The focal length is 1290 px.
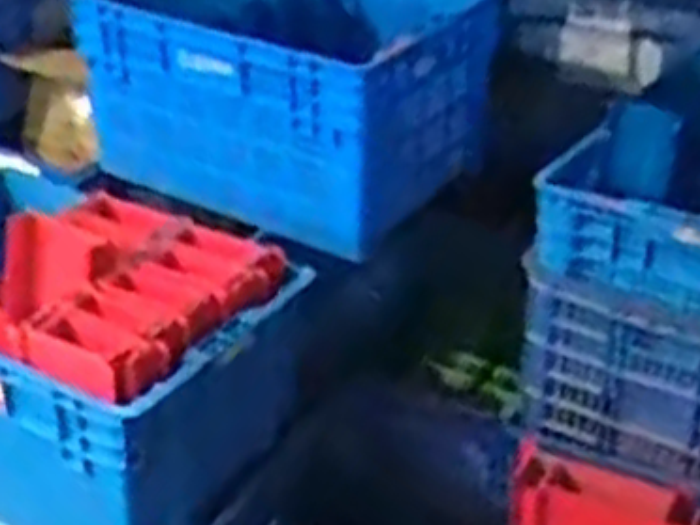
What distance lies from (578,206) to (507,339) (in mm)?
437

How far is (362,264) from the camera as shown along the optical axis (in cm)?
180.8

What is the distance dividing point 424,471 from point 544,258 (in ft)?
1.292

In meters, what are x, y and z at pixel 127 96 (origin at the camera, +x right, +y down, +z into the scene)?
(-0.329, -0.245, 1.892)

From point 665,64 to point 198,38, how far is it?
32.54 inches

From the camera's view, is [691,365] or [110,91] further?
[110,91]

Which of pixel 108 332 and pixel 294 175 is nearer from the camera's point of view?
pixel 108 332

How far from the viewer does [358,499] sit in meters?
1.863

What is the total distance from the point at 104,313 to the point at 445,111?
59.9 centimetres

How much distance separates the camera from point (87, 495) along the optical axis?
1.561 meters

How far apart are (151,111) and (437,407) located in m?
0.609

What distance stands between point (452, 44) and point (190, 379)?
62.9 centimetres

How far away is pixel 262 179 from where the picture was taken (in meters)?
1.850

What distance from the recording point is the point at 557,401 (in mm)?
1779

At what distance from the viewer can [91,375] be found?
1.454m

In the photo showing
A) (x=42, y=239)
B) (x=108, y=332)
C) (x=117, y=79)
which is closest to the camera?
(x=108, y=332)

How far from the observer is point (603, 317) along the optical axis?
1.663 metres

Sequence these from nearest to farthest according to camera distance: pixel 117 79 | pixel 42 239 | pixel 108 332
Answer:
pixel 108 332, pixel 42 239, pixel 117 79

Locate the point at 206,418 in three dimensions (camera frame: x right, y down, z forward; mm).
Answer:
(-184, 200, 1649)

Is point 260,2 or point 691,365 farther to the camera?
point 260,2

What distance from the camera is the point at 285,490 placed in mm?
1821

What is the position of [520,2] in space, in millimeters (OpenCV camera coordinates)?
(252, -386, 1953)

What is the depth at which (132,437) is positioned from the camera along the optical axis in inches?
57.70
